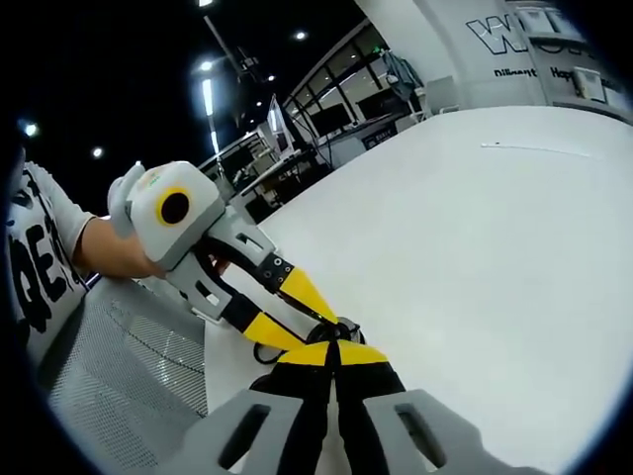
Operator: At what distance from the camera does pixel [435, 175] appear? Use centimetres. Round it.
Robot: The depth is 29 cm.
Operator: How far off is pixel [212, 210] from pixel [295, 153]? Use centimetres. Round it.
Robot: Close to 61 cm.
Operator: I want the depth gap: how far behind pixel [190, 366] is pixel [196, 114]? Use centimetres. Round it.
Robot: Estimated 252 cm.
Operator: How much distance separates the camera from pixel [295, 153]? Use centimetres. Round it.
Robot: That's 69 cm.
